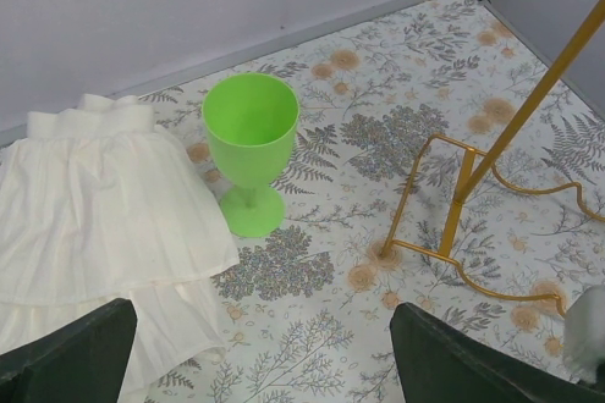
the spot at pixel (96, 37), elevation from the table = 7.7 cm
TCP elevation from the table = 33.0 cm
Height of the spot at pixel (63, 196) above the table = 4.7 cm
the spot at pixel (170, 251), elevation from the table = 3.8 cm
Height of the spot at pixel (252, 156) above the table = 15.2 cm
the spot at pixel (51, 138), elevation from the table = 5.8 cm
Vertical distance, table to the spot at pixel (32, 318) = 3.5 cm
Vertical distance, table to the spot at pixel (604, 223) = 0.0 cm
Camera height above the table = 47.2 cm
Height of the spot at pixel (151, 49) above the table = 3.5 cm
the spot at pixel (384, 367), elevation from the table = 0.0 cm
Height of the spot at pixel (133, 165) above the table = 5.9 cm
